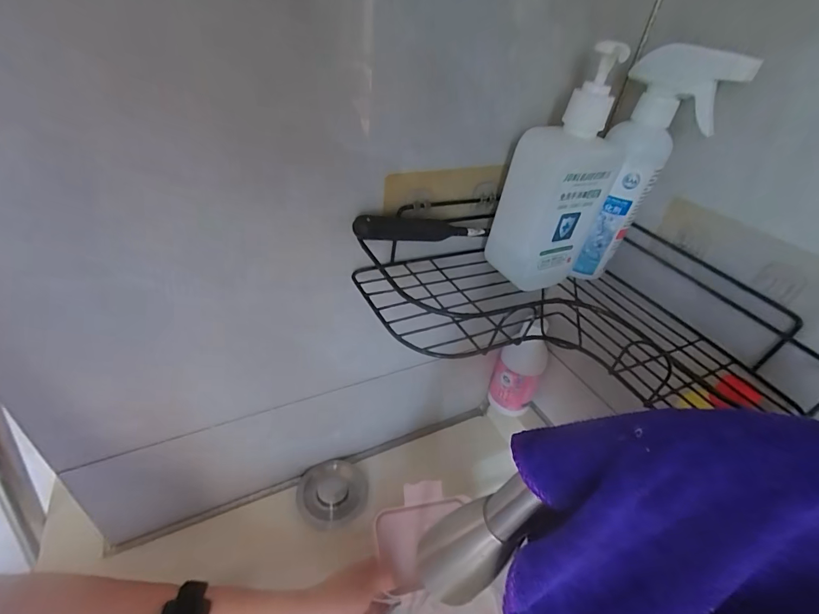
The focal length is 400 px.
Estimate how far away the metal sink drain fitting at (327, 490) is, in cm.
49.4
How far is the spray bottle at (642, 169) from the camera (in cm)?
35.9
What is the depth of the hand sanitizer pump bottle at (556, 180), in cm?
35.0
